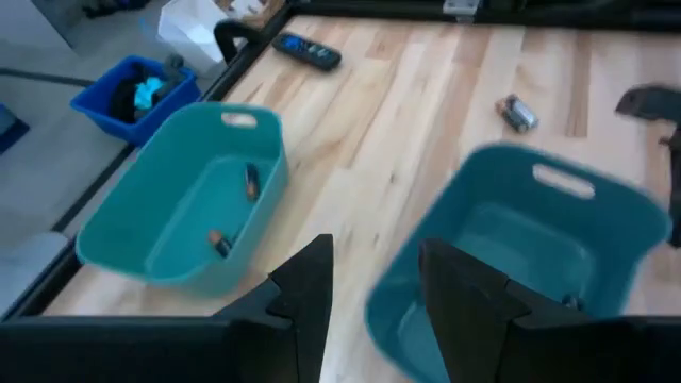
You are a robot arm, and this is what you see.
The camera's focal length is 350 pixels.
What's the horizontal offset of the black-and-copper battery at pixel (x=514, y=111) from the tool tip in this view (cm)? Should be 19.0 cm right.
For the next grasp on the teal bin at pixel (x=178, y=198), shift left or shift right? The answer is left.
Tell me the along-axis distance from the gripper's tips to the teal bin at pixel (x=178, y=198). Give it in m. Roughly 0.287 m.
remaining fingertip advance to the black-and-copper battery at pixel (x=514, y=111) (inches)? Around 12.6 in forward.
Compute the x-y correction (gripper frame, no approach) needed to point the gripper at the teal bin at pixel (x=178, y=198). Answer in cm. Go 20.9 cm left and 8.9 cm down.
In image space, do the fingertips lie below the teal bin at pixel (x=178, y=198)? Yes.
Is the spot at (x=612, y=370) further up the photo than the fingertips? No.
